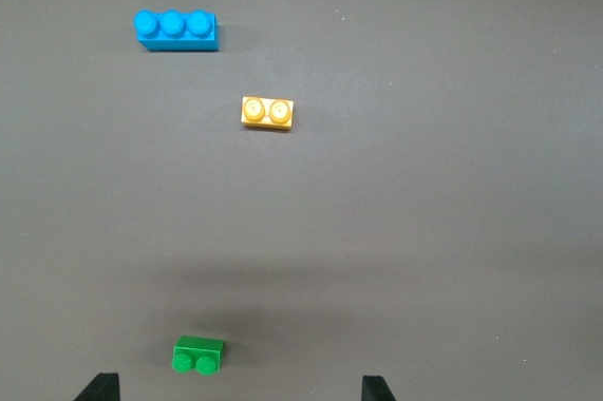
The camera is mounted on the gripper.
Scanning upward from the bottom edge of the image, which of the yellow block at (263, 113) or the green two-stud brick at (200, 354) do you hit last?
The yellow block.
Reading across the image the way English is read, which one comes later, the yellow block at (263, 113) or the blue brick at (170, 30)?
The yellow block.
For an arm entering from the left edge of the camera's view, which of the blue brick at (170, 30) or the yellow block at (263, 113) is first in line?
The blue brick.
If this photo were flipped left-to-right, on which side would the green two-stud brick at (200, 354) appear, right or left?
Right.
To set a sponge in the same half of the image as the green two-stud brick at (200, 354), should the robot put it in the right or left half?
Left.
